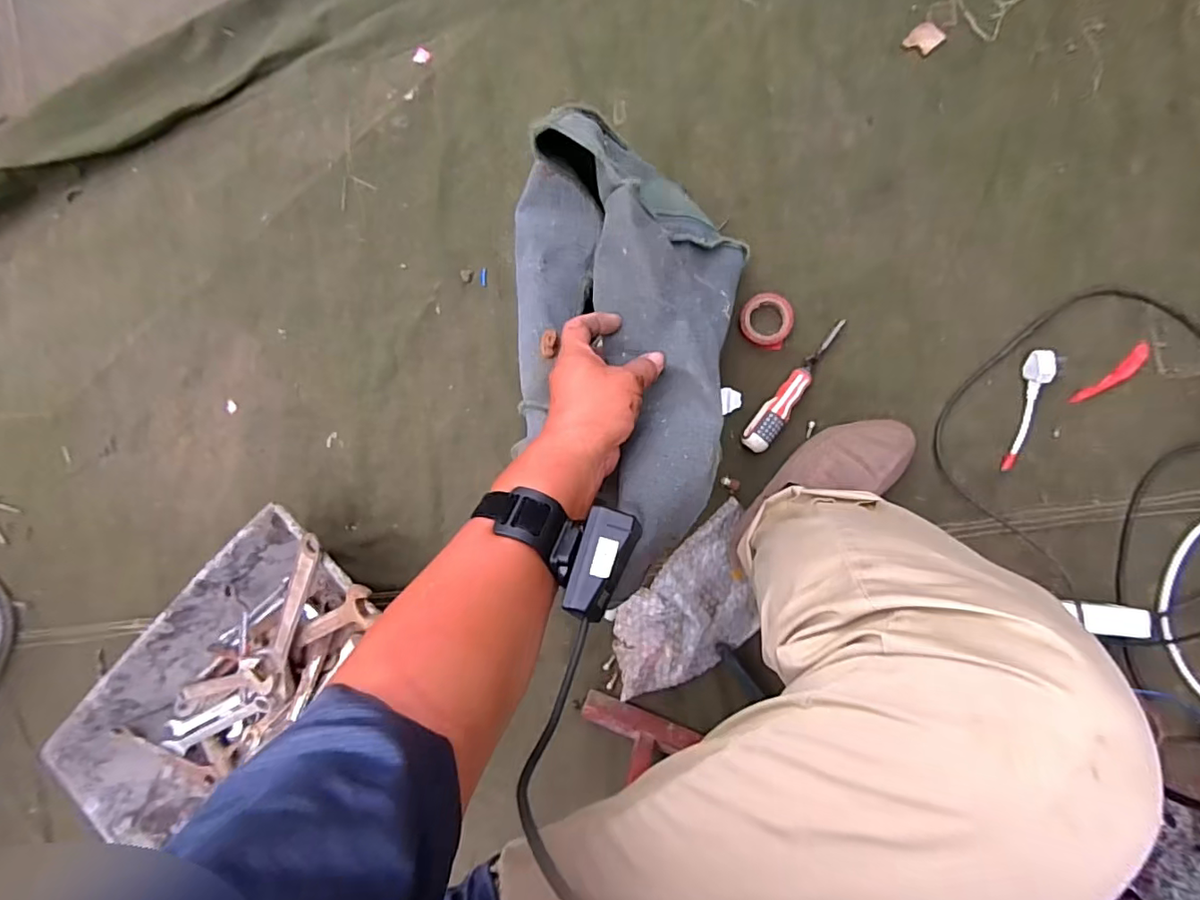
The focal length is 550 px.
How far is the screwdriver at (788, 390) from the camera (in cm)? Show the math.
Opposite edges: (845, 320), (747, 450)
True size parallel to the image plane ≈ 19.7 cm
Size in the image = sqrt((845 - 747)^2 + (450 - 320)^2) = 163 px
Depth = focal length * true size / size in the image = 550 * 19.7 / 163 = 66.5 cm
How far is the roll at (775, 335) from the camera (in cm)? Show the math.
Opposite edges: (766, 292), (766, 350)
True size parallel to the image plane ≈ 7.2 cm
Size in the image = 350 - 292 = 58 px
Depth = focal length * true size / size in the image = 550 * 7.2 / 58 = 68.3 cm
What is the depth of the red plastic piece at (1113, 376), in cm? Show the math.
Opposite edges: (1073, 403), (1149, 343)
True size parallel to the image plane ≈ 11.4 cm
Size in the image = sqrt((1149 - 1073)^2 + (403 - 343)^2) = 97 px
Depth = focal length * true size / size in the image = 550 * 11.4 / 97 = 64.6 cm
